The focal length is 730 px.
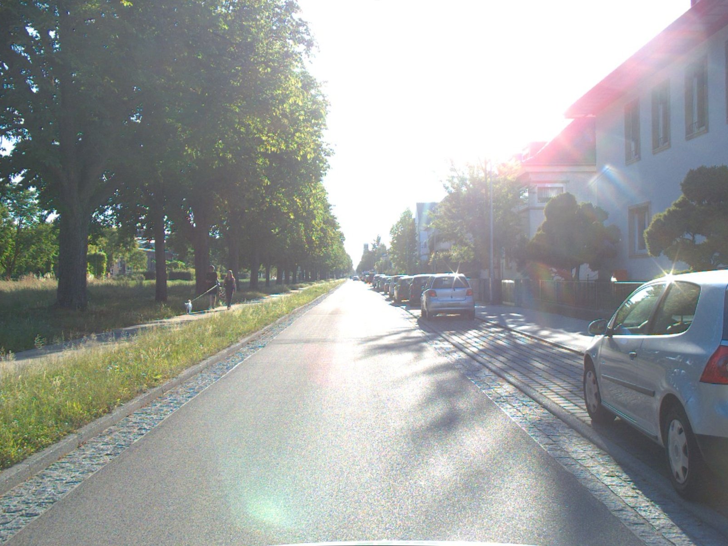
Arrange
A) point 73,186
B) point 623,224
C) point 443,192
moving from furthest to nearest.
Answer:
point 443,192, point 623,224, point 73,186

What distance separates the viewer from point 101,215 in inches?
1117

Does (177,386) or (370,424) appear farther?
(177,386)

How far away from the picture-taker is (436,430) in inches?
279

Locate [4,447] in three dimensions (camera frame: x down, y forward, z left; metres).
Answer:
(1.33, 5.91, 2.87)

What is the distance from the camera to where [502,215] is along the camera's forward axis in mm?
37778

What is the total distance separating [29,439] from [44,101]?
665 inches

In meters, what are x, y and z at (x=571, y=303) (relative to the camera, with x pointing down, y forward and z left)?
(0.93, 23.52, -6.68)

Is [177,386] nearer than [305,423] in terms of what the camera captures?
No

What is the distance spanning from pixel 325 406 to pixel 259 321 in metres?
14.2

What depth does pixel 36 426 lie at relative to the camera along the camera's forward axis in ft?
21.1

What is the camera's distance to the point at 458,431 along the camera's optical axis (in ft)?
23.4

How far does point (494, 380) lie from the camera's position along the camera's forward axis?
35.4 feet

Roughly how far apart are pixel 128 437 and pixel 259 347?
971 centimetres

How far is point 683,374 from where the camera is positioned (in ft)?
16.3

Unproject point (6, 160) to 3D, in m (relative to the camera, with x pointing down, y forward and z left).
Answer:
(-2.91, 20.14, 9.75)

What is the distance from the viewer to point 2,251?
62677 millimetres

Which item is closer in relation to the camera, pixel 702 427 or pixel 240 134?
pixel 702 427

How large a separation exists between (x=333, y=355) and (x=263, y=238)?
50.7 m

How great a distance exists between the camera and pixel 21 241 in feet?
234

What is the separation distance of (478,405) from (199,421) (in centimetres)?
316

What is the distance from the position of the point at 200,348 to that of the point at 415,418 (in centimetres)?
738

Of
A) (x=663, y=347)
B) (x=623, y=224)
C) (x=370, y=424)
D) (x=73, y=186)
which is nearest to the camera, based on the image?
(x=663, y=347)
